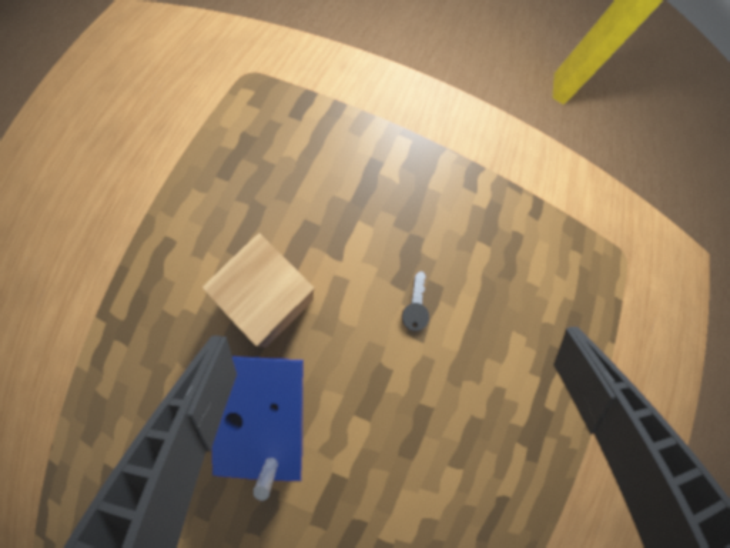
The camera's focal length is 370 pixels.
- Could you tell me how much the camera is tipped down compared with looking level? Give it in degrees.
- 75°
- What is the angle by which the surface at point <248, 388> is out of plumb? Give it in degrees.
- 90°
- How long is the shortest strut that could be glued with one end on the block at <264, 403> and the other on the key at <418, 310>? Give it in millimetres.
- 68 mm
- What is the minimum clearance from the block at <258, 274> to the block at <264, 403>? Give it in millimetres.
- 7 mm
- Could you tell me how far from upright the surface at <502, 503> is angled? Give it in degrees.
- 90°
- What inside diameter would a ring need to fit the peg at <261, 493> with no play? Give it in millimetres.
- 6 mm
